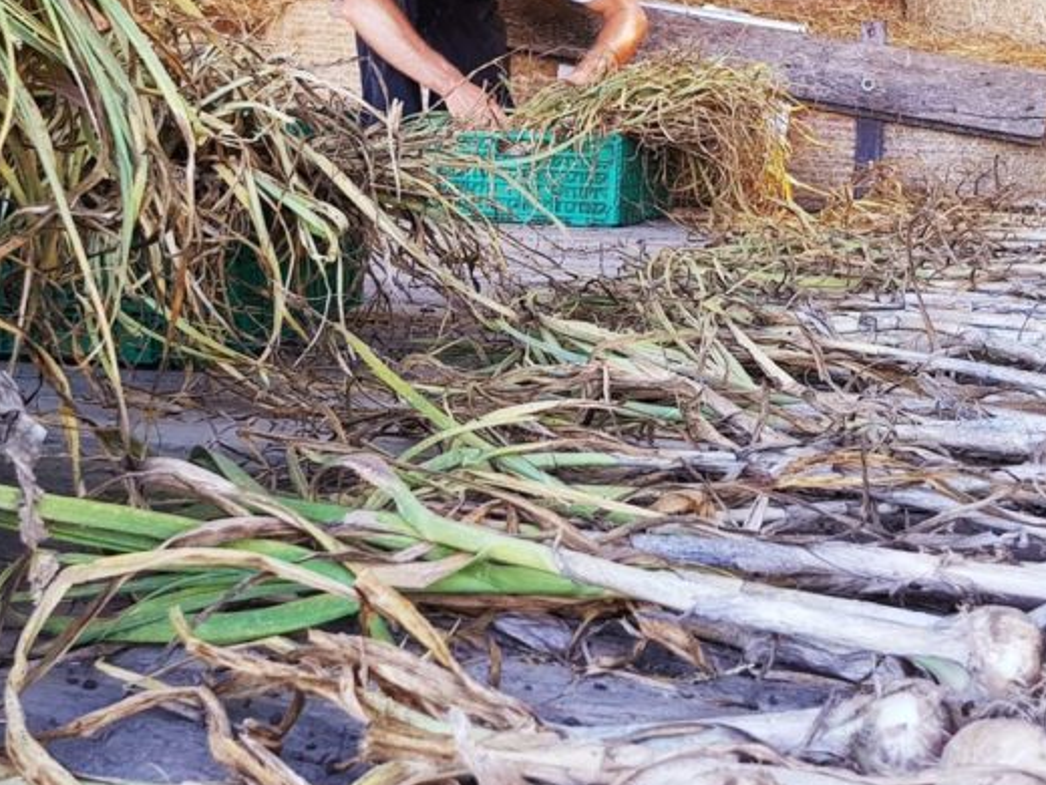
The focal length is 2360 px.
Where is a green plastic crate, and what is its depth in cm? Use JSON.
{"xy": [558, 180], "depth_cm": 447.4}
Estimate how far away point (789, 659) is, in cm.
262.4
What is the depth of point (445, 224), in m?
3.255
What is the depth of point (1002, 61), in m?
5.681
